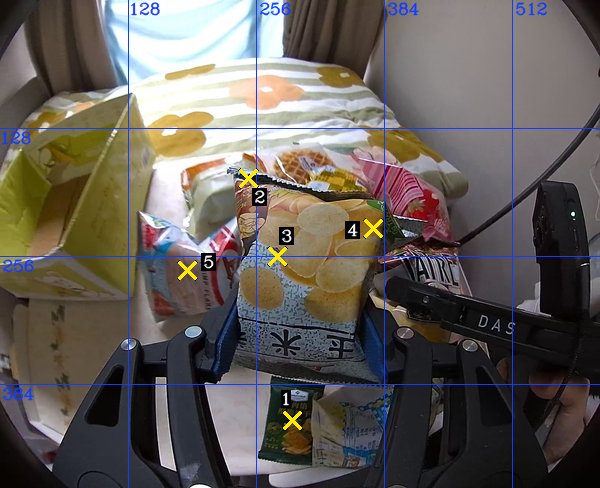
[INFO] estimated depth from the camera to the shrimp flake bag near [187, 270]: 15.6cm
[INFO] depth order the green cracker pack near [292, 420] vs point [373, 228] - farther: The green cracker pack near [292, 420]
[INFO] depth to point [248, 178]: 11.7cm
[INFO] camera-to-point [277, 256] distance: 9.5cm
